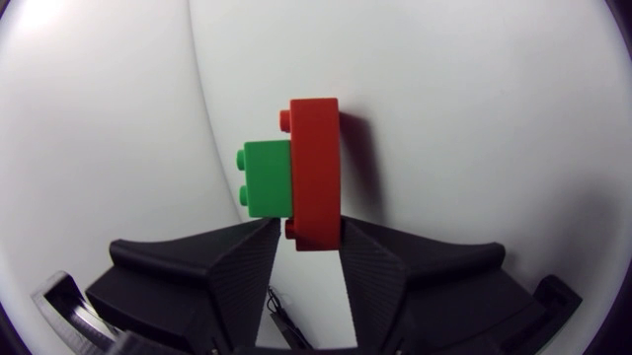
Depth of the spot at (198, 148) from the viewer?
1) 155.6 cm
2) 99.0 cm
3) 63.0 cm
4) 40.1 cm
3) 63.0 cm
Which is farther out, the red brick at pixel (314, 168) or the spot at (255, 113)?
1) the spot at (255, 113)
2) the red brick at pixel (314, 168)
1) the spot at (255, 113)
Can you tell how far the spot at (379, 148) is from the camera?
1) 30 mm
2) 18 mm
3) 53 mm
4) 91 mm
4) 91 mm
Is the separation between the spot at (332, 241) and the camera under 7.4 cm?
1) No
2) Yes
1) No
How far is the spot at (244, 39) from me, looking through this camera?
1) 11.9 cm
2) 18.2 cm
2) 18.2 cm
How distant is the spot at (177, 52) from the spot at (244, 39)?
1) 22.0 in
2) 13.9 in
1) 22.0 in
